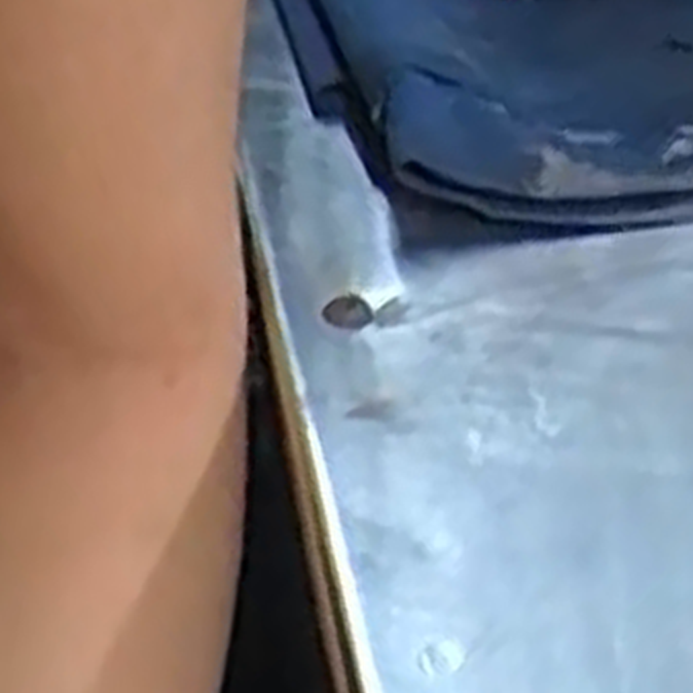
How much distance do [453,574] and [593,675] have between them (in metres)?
0.032

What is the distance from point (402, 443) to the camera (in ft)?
1.054

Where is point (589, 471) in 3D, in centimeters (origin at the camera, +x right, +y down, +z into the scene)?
(4.8, 2.5, 31.7)

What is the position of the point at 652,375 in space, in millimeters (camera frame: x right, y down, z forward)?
(65, 6, 340)

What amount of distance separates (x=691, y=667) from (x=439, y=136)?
146 mm

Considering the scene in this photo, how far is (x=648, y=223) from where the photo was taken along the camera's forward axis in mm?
379

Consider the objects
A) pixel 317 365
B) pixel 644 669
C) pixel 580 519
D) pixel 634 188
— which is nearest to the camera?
pixel 644 669

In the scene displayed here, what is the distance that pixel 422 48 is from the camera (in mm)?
405

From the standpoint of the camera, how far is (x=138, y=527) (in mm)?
325

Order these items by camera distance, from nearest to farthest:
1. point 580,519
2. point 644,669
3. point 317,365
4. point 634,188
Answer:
point 644,669, point 580,519, point 317,365, point 634,188

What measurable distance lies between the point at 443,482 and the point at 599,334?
59mm

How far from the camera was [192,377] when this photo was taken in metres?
0.333

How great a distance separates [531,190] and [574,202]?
0.42 inches

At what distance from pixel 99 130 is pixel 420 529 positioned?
0.094 metres

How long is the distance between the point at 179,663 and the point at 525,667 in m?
0.086

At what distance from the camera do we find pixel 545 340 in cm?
34.8

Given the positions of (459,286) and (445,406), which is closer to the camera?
(445,406)

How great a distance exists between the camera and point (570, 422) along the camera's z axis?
12.89 inches

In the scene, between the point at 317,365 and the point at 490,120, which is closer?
the point at 317,365

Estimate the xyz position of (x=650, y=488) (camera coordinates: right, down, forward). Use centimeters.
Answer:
(5.9, 2.8, 31.3)

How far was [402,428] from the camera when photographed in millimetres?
324

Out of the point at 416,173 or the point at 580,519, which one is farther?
the point at 416,173

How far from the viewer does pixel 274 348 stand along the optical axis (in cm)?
34.8
